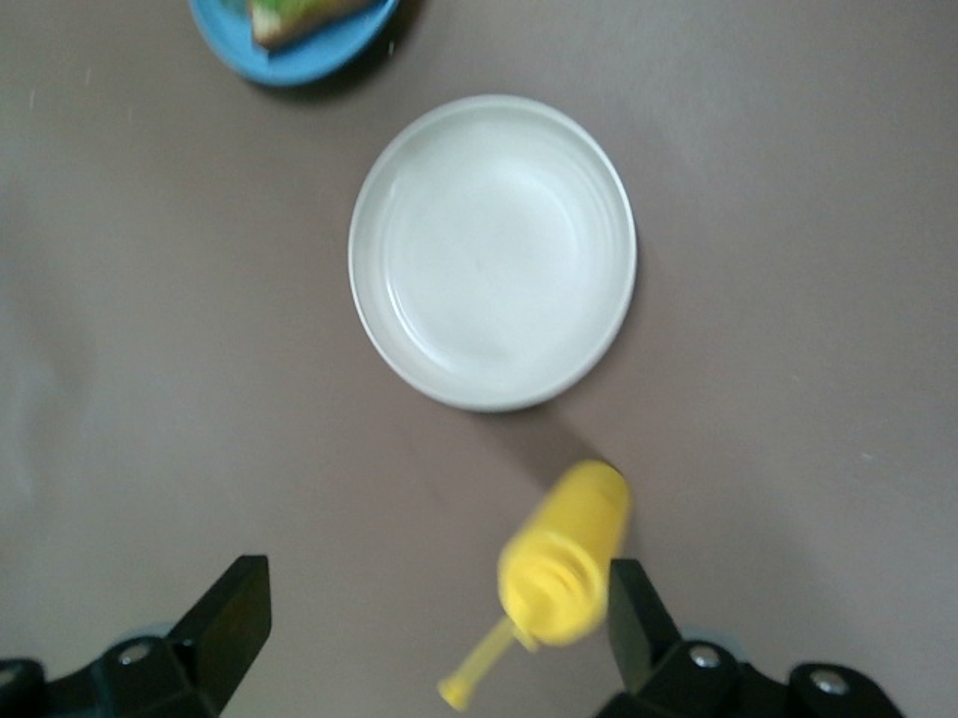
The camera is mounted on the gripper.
<question>How much must you move, and which ways, to put your fingers on the blue plate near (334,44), in centimetres? Roughly is fine.</question>
<answer>9cm to the left, 26cm up and 28cm forward.</answer>
<question>How far are the fingers' ends from the yellow squeeze bottle, in centimetres? Roughly is fine.</question>
<answer>About 12cm.</answer>
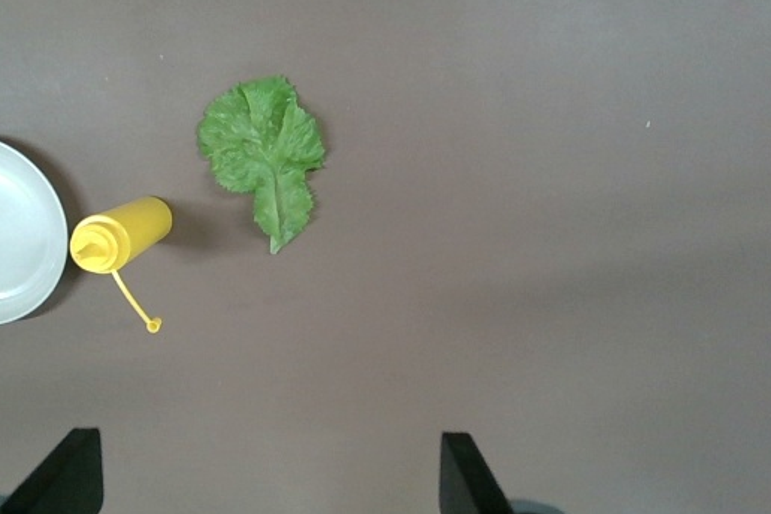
<question>How much must you move, and which ways, to put your fingers on the green lettuce leaf, in centimetres? Roughly is fine.</question>
<answer>4cm to the left, 10cm up and 42cm forward.</answer>
<question>How far are the fingers' ends from the yellow squeeze bottle, in centimetres? Roughly is fine.</question>
<answer>About 34cm.</answer>
